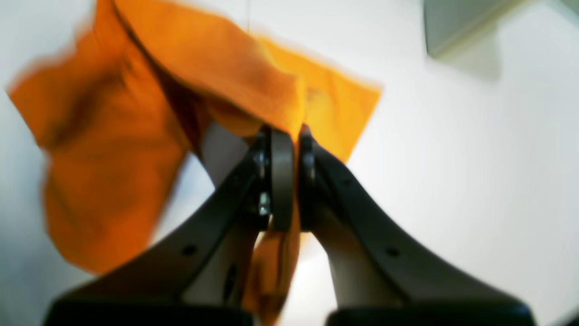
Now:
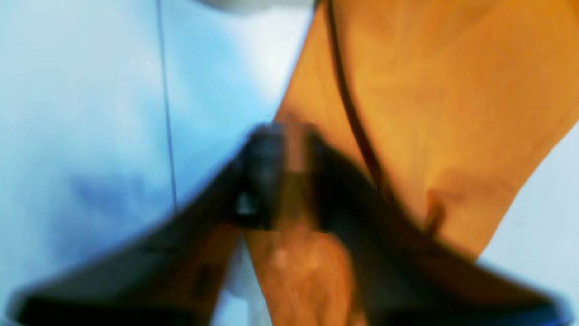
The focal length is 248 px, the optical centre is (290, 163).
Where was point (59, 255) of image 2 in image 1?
out of view
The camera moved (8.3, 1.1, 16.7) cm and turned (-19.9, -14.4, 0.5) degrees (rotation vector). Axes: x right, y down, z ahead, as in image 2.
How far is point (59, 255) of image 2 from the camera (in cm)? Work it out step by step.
In image 1: out of view, so can't triangulate
Estimated depth ≈ 15.0 cm
